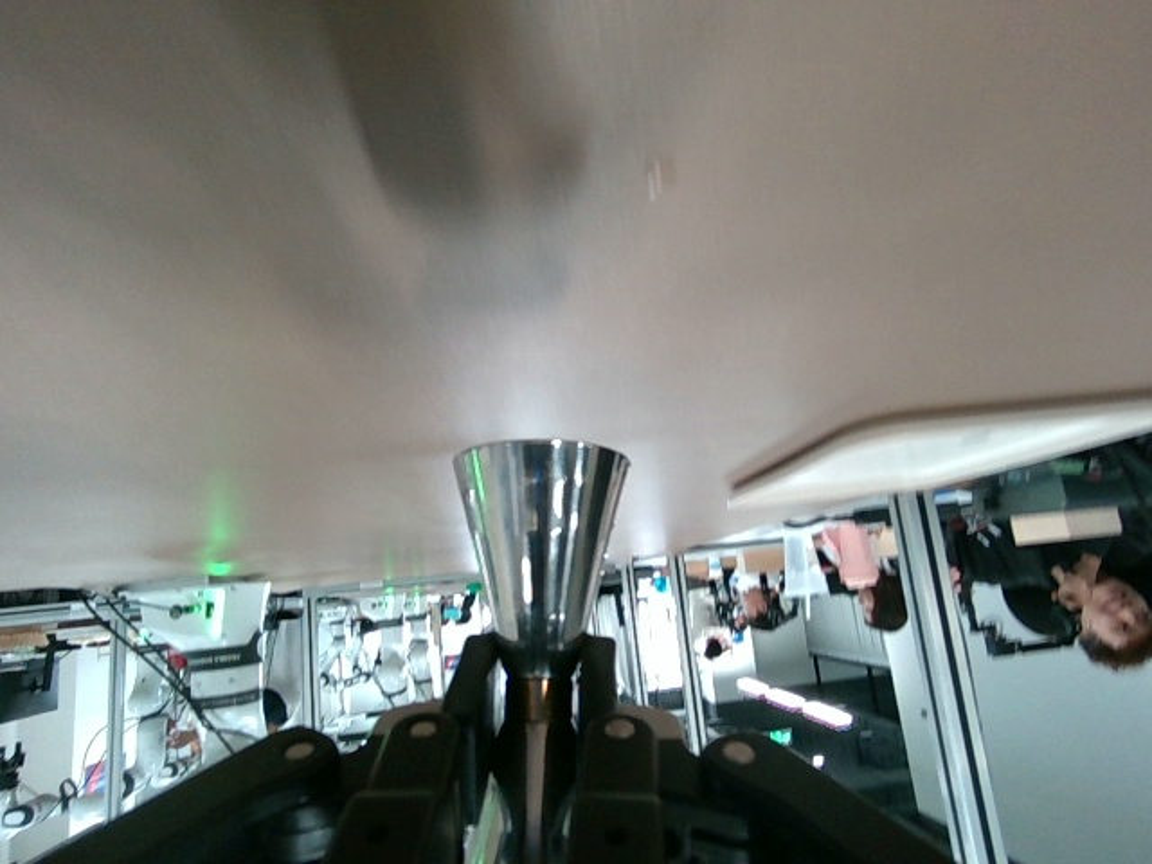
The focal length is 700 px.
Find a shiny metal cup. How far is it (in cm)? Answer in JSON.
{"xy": [542, 499], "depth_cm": 14.0}
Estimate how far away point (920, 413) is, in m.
0.407
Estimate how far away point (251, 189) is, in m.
0.132
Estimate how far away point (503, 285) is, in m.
0.185
